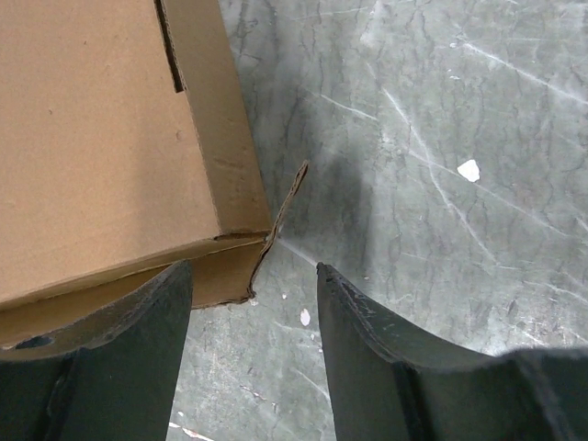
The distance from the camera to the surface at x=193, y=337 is 22.4cm.
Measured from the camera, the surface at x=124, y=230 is 16.4cm away.
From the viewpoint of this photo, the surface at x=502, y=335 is 18.2cm away.
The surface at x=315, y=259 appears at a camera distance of 20.5cm.
